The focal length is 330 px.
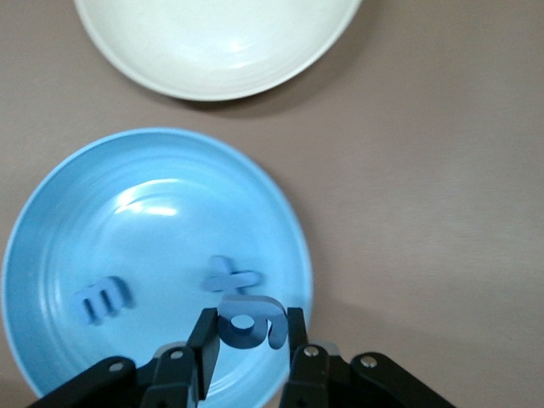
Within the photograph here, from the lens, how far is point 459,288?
217mm

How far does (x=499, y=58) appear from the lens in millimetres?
223

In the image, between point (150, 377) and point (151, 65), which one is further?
point (151, 65)

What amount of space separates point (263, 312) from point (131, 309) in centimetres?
13.0

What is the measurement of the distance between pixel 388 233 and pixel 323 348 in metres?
0.124

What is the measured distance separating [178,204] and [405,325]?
0.175 metres

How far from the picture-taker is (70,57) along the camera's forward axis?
0.247m

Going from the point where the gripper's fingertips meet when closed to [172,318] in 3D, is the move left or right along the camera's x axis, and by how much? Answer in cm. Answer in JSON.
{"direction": "left", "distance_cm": 5.9}

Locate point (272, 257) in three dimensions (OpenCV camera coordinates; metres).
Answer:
(-0.001, 0.034, 0.218)

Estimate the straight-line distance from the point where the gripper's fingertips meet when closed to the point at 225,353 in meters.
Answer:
0.072

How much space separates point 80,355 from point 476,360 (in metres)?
0.268

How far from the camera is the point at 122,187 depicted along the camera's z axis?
23.1 centimetres

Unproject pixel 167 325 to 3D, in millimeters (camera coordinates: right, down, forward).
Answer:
(-74, 83, 226)

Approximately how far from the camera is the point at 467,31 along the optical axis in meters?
0.226

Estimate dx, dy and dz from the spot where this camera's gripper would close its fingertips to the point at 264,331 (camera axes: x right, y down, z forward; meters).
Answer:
(0.007, -0.003, -0.017)

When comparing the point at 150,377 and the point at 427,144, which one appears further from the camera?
the point at 427,144

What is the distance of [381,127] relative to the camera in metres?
0.226

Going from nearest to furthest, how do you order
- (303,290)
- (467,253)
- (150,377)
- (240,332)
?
(150,377), (240,332), (303,290), (467,253)

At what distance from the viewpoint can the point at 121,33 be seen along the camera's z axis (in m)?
0.236

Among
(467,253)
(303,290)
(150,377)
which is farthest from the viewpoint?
(467,253)

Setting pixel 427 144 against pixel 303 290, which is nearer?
pixel 303 290

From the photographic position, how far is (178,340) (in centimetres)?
22.5

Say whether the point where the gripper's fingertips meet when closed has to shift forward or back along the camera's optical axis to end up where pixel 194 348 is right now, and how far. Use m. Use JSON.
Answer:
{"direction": "back", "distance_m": 0.041}

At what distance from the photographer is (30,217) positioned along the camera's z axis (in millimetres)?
216

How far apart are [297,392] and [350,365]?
3.2cm

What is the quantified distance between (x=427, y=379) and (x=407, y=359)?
0.71 inches

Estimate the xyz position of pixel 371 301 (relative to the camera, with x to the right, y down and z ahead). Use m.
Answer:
(0.066, 0.065, 0.220)
